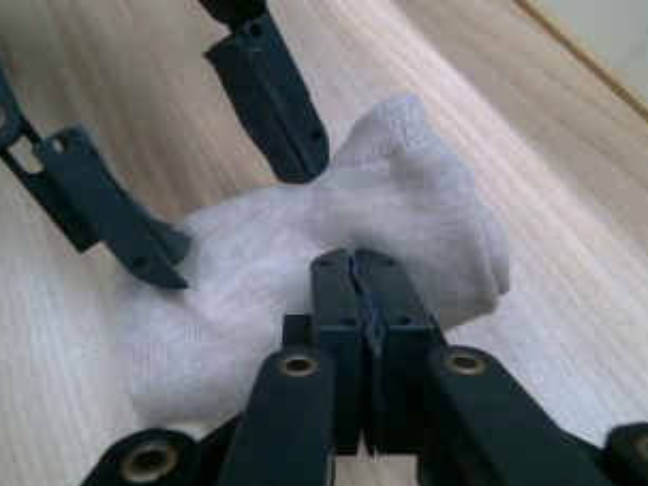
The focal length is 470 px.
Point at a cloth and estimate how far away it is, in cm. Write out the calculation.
Pixel: (392, 204)
Opposite edges: (119, 345), (474, 190)
Size in pixels = sqrt((474 - 119)^2 + (345 - 190)^2) = 387 px
Actual size: about 7.6 cm
Depth = focal length * actual size / size in pixels = 470 * 7.6 / 387 = 9.2 cm
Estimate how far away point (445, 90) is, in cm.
16.4
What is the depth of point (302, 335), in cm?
7.9
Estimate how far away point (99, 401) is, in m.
0.120
